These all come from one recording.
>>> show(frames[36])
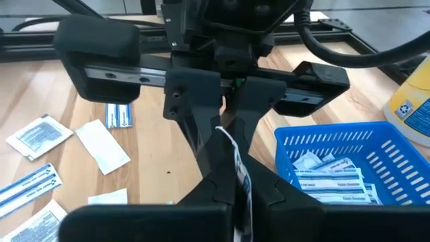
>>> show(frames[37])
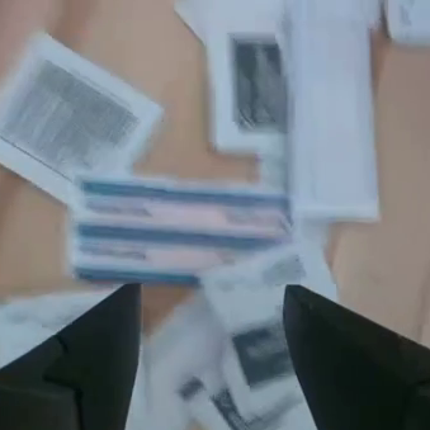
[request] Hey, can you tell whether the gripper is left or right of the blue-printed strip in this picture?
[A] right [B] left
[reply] [A] right
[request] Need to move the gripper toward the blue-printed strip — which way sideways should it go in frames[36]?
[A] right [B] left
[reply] [B] left
